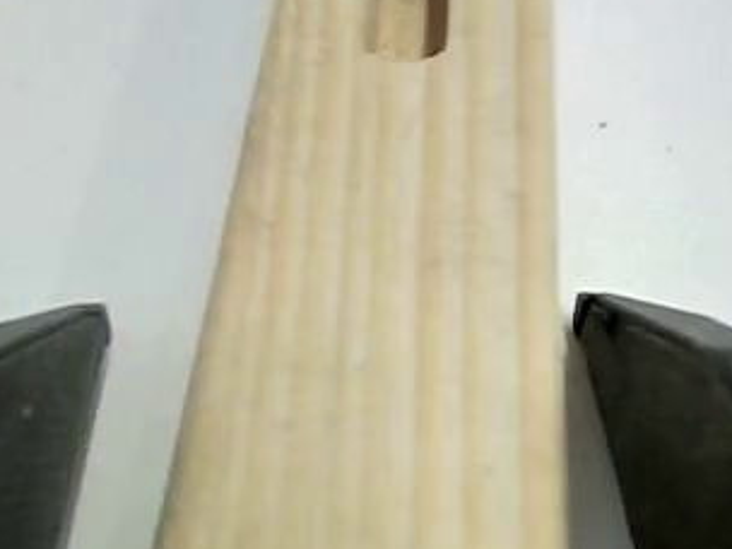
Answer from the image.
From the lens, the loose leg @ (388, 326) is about 7.8 cm away.
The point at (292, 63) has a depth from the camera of 9.3 cm.
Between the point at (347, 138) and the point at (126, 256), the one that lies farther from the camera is the point at (126, 256).
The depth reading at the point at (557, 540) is 6.8 cm.
